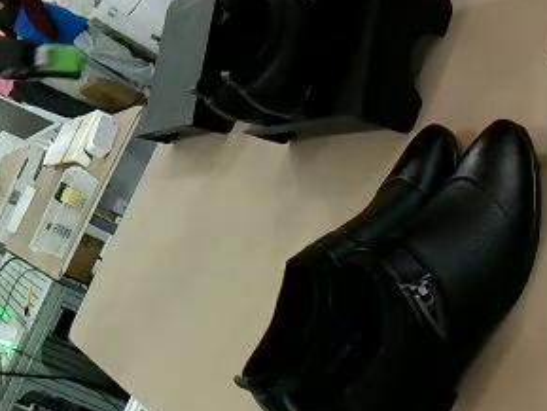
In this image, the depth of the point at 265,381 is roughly 48.9 centimetres.
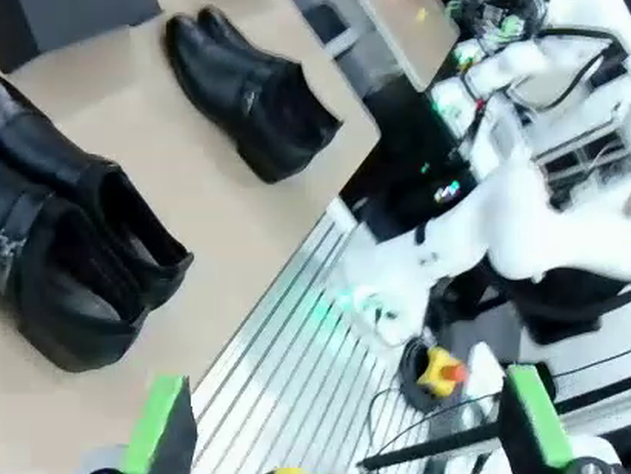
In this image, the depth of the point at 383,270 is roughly 102.2 centimetres.
